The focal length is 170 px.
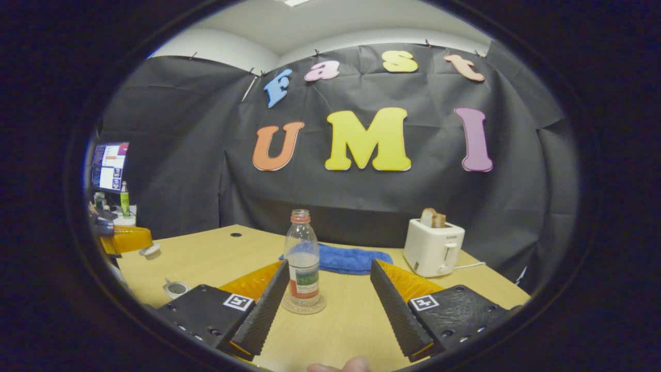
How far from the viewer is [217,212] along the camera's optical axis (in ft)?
3.277

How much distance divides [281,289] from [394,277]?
8.5cm

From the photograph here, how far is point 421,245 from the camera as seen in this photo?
42.4cm

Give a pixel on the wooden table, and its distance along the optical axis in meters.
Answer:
[217, 258], 0.439 meters

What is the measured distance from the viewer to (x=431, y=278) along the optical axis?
0.358 metres

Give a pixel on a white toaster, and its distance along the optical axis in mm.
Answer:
(433, 247), 367 mm

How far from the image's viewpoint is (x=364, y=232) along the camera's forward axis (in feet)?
2.301

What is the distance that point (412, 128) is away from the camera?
57.6 centimetres

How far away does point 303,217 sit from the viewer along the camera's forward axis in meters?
0.263

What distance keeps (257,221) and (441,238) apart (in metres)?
0.923

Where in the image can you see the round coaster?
[303, 305]

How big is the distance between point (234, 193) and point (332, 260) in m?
0.856

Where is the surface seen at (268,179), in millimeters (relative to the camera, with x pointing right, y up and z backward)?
(-334, 146, -905)

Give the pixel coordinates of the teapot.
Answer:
(175, 288)

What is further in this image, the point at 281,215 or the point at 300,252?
the point at 281,215

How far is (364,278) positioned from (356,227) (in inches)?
13.07

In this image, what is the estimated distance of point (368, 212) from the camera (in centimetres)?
68.2

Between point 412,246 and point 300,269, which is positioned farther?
point 412,246

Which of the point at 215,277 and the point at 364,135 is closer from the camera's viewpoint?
the point at 215,277

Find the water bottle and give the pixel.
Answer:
(303, 258)

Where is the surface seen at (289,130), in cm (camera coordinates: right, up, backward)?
(-21.2, 44.7, -84.8)

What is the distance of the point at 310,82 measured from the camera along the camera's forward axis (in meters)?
0.796

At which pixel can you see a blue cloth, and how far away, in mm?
(346,259), 485 mm
